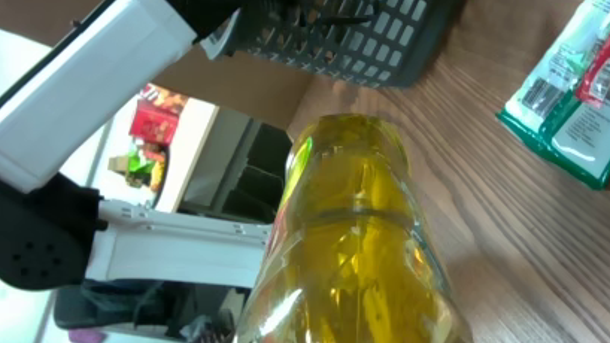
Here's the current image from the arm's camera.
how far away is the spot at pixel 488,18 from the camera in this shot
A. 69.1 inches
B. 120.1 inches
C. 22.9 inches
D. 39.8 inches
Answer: C.
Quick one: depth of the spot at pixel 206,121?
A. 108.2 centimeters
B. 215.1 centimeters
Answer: B.
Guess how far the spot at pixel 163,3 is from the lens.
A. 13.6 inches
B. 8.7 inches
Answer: A.
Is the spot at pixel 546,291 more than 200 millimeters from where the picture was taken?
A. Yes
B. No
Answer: A.
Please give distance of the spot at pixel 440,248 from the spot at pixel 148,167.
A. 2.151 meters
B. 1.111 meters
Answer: A.
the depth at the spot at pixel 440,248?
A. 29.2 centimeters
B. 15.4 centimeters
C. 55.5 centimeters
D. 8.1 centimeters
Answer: C.
